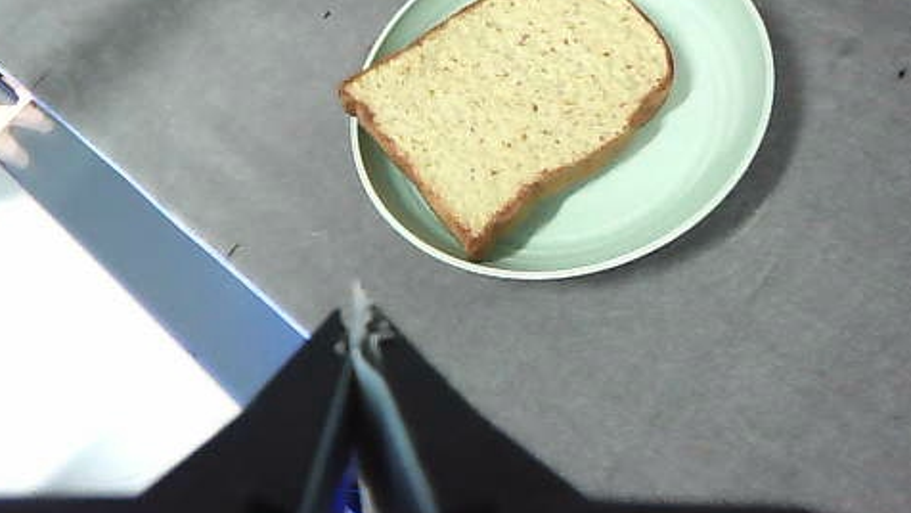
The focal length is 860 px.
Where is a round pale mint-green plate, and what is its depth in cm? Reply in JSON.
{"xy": [684, 161], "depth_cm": 39.0}
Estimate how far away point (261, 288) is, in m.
0.444
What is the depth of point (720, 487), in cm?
32.8
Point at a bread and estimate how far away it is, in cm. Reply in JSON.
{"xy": [519, 94], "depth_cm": 41.0}
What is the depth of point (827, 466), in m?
0.319
